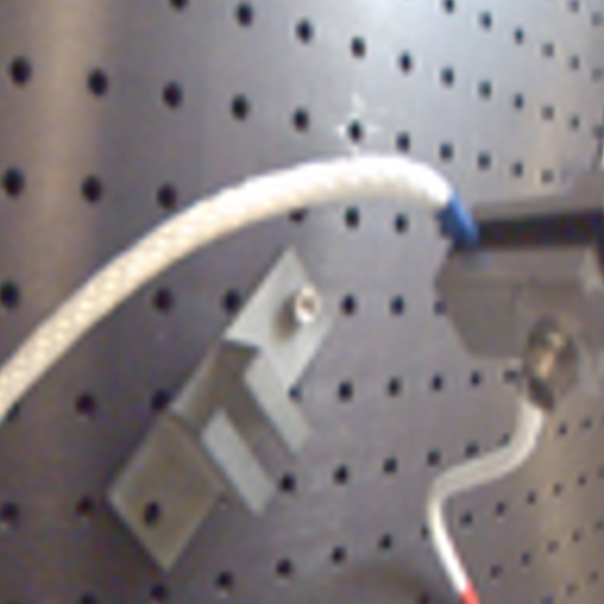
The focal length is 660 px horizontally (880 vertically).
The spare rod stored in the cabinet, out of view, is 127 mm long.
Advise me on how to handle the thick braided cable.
Hold it gently and avoid sharp bends.
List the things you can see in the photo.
There is a perforated metal panel, a bent metal bracket, a thick white braided cable, a thinner white wire and a grey fixture.
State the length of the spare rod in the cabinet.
The spare rod is 127 mm long.
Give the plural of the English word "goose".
Geese
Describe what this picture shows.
A slightly blurry close-up shows a bent metal bracket on a perforated metal panel, with a thick pale cable arching above it and a grey fixture with a thin wire at the right.
Tell me the distance between the metal bracket @ column 229, row 437 and the spot at pixel column 22, row 3. Answer in cm. No need to be exact. Answer in JSON.
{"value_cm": 11}
